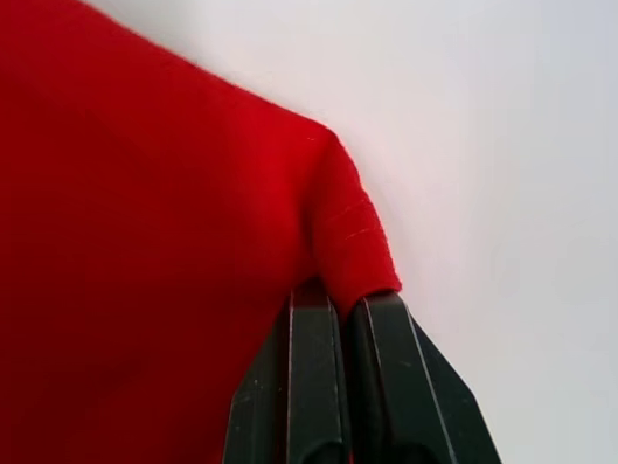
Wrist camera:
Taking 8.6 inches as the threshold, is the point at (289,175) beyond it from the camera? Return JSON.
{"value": false}

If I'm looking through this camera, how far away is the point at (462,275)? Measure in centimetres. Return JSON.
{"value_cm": 12.4}

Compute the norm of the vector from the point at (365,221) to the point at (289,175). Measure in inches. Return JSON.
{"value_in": 0.9}

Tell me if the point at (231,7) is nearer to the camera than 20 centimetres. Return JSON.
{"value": true}

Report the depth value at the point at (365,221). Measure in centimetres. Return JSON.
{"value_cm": 8.8}

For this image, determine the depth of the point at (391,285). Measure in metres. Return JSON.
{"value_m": 0.075}

